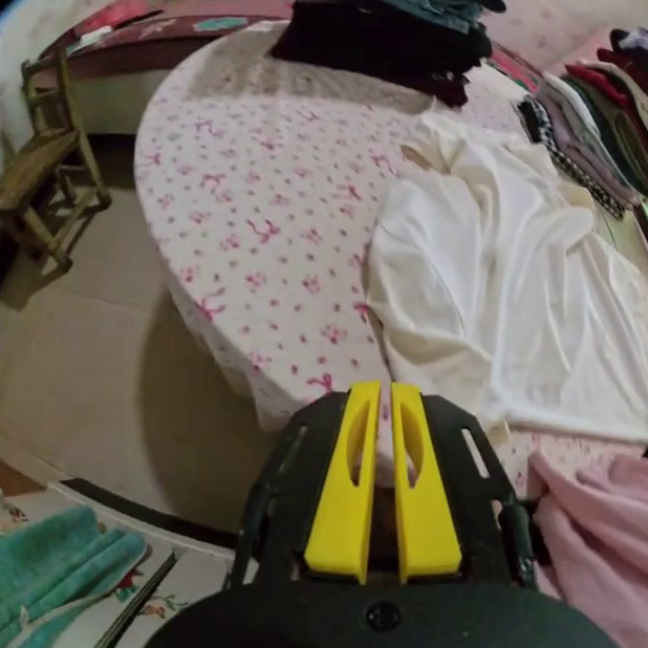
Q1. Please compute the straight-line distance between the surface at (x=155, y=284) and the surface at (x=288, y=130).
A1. approximately 0.884 meters

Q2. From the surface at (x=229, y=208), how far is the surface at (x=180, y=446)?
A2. approximately 0.843 meters

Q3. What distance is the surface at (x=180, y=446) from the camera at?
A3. approximately 0.858 meters

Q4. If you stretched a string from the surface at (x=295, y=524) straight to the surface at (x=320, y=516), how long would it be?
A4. approximately 0.007 meters

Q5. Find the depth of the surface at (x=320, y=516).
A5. approximately 0.063 meters

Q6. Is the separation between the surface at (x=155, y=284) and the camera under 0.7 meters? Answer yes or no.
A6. no

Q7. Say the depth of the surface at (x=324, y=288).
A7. approximately 0.264 meters

